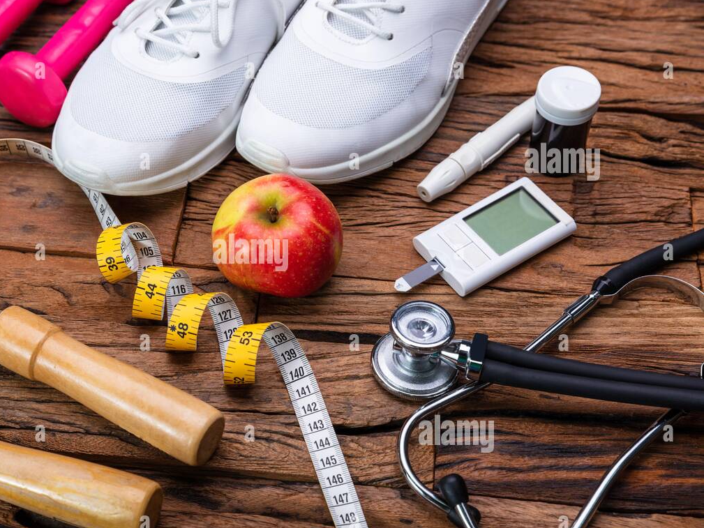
- distance camera to the red apple: 27.4 in
- the stethoscope chest piece width: 1.8 in
- breadth of the red apple: 2.7 in
